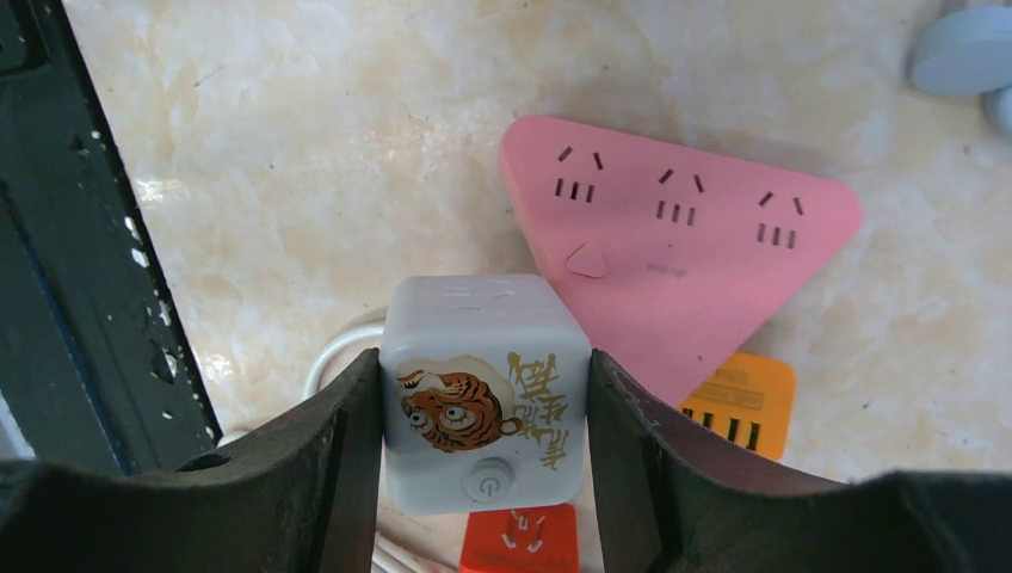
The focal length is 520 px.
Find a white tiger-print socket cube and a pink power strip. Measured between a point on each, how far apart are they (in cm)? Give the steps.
White tiger-print socket cube: at (486, 346), depth ≈ 13.0 cm
Pink power strip: at (679, 235), depth ≈ 21.1 cm
Difference across the image ≈ 8.4 cm
Depth difference = 21.1 - 13.0 = 8.1 cm
Total distance = sqrt(difference across the image^2 + depth difference^2) = sqrt(8.4^2 + 8.1^2) = 11.7 cm
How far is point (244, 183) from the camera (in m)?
0.258
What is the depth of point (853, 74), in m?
0.221
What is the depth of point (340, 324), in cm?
27.7
